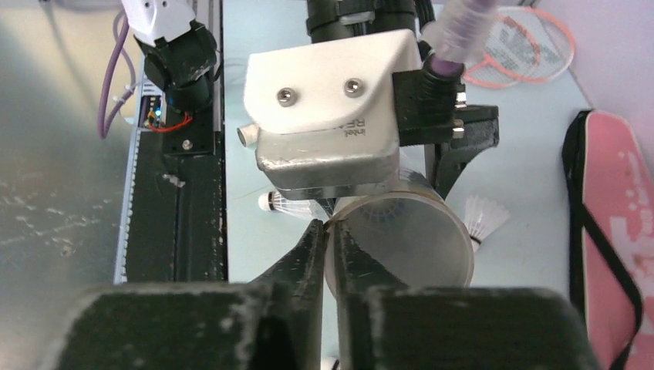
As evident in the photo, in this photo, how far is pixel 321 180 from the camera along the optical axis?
100 millimetres

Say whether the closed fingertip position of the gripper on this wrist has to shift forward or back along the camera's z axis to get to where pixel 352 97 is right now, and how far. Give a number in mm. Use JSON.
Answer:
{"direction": "back", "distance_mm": 58}

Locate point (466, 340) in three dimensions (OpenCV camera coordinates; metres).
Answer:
(0.013, 0.015, 0.031)

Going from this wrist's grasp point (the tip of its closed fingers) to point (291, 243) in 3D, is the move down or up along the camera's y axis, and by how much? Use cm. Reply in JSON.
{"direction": "down", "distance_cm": 6.1}

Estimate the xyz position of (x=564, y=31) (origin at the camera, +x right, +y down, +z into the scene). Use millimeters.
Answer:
(515, -337, 719)

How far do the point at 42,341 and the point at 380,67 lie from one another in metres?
0.48

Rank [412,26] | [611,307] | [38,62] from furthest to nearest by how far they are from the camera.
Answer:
[38,62]
[611,307]
[412,26]

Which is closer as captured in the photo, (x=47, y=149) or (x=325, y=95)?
(x=325, y=95)

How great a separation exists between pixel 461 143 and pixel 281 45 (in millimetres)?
548

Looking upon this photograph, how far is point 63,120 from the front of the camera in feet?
1.60

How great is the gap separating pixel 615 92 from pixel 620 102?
0.02 m

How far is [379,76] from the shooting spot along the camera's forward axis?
0.09 m

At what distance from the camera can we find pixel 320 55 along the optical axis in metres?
0.10

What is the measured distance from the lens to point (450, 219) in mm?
146

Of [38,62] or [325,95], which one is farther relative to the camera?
[38,62]

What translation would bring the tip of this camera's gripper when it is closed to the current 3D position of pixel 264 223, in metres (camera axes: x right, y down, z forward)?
(-0.091, 0.034, 0.313)

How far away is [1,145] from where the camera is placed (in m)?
0.46

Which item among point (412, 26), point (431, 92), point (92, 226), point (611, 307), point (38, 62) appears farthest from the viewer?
point (38, 62)

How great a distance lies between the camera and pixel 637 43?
59.2 centimetres

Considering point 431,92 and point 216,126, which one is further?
point 216,126

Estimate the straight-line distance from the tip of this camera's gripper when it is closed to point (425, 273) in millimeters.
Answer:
54

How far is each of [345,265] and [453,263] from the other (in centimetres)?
8.2

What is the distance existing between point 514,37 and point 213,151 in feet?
2.17

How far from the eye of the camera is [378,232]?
6.72 inches

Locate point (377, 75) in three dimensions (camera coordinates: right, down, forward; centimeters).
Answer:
(1.3, -3.1, 9.3)

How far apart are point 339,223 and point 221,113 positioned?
1.496 ft

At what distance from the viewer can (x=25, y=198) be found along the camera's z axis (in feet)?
1.41
